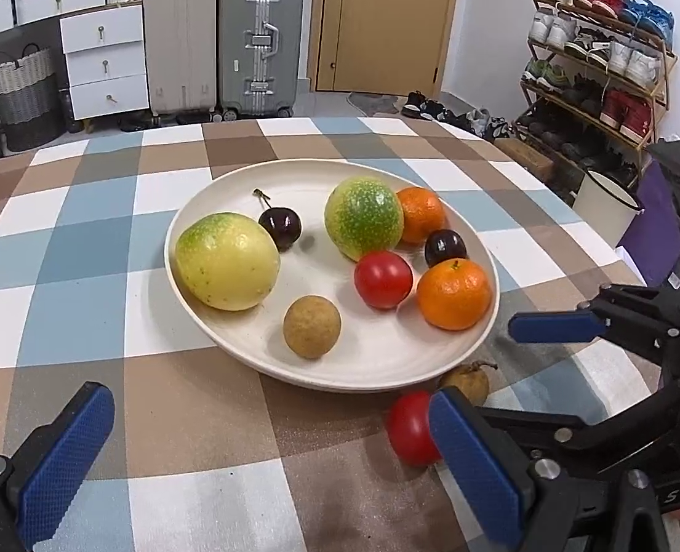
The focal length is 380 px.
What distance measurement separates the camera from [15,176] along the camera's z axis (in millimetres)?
264

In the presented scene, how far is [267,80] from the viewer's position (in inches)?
56.30

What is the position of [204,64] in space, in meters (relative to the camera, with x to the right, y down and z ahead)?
(-0.521, -0.876, 1.310)

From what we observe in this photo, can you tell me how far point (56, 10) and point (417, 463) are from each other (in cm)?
170.2

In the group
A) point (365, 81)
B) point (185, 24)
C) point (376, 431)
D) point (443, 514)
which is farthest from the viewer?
point (365, 81)

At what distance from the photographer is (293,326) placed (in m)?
0.167

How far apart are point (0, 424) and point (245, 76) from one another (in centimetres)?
158.1

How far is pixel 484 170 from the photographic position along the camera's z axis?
0.405 meters

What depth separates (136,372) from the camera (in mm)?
158

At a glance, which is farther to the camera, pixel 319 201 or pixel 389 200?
pixel 319 201

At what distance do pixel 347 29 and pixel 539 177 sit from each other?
1.342 m

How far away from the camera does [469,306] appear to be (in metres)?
0.189

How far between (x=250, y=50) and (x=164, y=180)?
4.397 feet

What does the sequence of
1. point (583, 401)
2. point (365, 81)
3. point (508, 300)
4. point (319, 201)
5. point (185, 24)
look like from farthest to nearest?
1. point (365, 81)
2. point (185, 24)
3. point (319, 201)
4. point (508, 300)
5. point (583, 401)

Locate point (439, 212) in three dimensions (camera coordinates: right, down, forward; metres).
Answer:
(0.067, -0.042, 0.245)

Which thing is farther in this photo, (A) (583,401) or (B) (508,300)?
(B) (508,300)

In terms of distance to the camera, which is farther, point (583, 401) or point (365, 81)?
point (365, 81)

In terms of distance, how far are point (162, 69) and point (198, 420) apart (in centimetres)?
156.3

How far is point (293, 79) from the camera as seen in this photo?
1477 mm

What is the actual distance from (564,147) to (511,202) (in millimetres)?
1307

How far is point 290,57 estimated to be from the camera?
4.589ft

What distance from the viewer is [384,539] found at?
0.409ft

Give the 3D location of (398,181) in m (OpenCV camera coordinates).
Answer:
(0.046, -0.072, 0.283)
